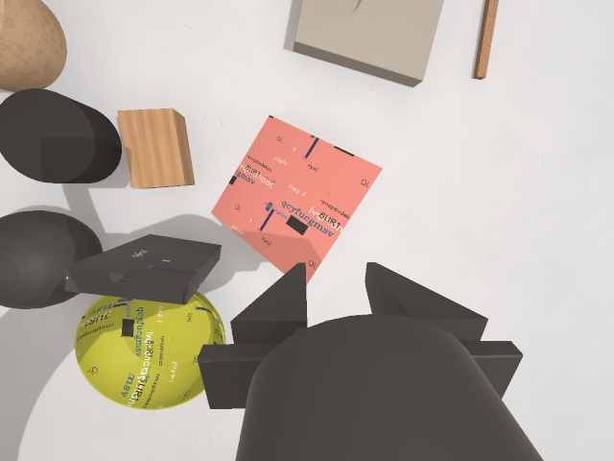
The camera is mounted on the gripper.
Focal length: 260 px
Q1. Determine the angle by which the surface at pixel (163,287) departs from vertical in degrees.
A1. 90

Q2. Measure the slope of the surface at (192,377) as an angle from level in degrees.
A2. 53

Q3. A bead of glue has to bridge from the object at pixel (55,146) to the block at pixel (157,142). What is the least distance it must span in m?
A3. 0.014

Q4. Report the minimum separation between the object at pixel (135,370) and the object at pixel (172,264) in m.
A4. 0.014

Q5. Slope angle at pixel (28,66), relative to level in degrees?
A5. 86

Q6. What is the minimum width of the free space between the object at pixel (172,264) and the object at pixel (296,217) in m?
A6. 0.020

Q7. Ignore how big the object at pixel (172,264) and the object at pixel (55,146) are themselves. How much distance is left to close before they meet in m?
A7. 0.054

